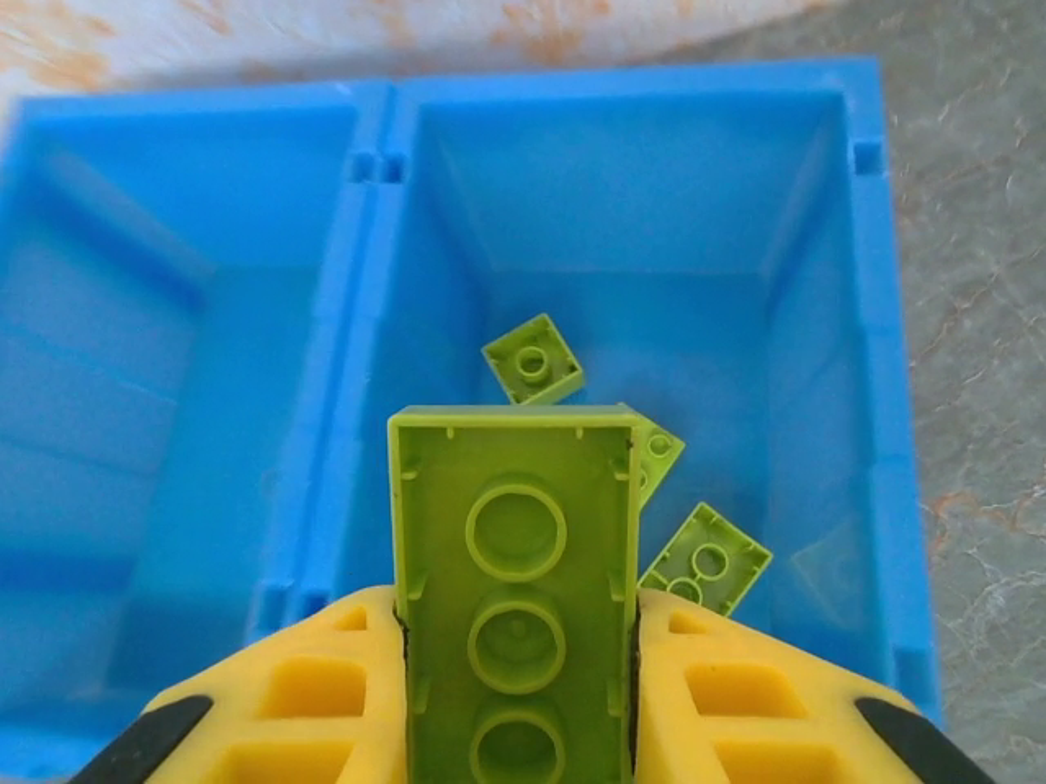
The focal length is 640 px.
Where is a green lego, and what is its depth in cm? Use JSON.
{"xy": [514, 497], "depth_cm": 8.3}
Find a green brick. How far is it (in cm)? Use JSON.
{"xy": [531, 360], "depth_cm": 27.4}
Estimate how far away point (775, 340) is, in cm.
26.2
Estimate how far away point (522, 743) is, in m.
0.09
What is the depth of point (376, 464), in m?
0.18
